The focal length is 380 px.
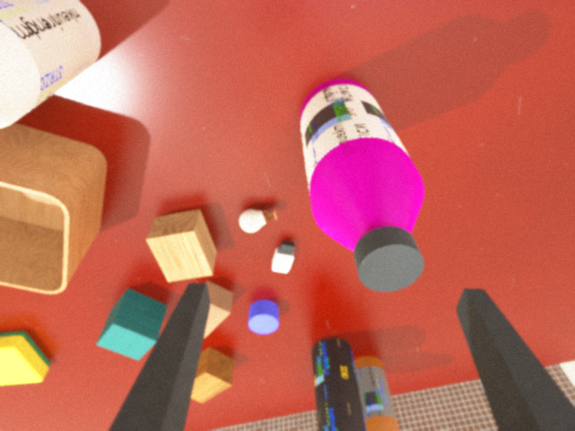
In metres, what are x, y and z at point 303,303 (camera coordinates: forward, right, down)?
(0.457, 0.019, 0.105)

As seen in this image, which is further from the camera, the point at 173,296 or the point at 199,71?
the point at 173,296

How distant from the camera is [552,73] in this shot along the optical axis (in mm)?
304

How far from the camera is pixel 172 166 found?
345mm

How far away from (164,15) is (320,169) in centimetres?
16.7

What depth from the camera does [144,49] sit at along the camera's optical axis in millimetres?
286

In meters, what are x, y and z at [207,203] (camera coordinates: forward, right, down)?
(0.369, -0.077, -0.012)

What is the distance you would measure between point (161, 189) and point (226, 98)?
0.11 m

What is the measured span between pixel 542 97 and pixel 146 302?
1.432 ft

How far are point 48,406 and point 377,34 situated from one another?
26.45 inches

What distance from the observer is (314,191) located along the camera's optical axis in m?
0.21

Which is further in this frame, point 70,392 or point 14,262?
point 70,392

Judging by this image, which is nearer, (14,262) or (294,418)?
(14,262)

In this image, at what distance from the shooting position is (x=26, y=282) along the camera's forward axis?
32.4 centimetres

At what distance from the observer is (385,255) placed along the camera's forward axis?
0.558 ft

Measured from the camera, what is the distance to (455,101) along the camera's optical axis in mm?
316

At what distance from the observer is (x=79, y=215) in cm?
30.3
